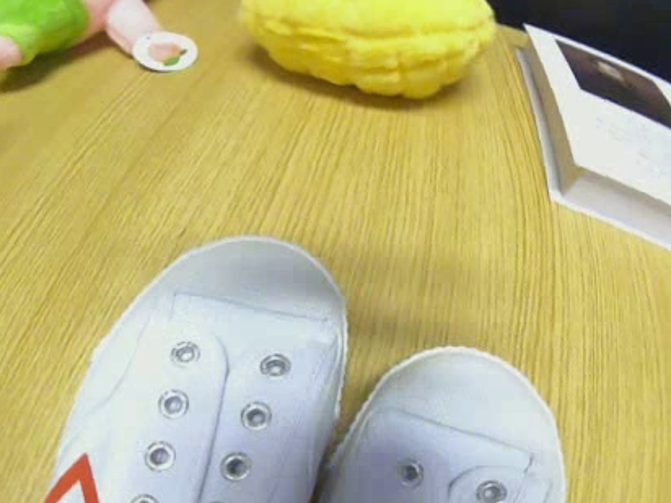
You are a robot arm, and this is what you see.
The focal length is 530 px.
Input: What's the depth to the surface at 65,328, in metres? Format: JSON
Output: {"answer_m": 0.204}
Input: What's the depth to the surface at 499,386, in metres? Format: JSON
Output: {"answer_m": 0.162}
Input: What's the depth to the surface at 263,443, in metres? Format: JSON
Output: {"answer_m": 0.142}
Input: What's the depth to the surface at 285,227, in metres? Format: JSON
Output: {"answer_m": 0.249}
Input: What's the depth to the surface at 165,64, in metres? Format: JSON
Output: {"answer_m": 0.349}
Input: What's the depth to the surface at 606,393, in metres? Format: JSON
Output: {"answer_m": 0.208}
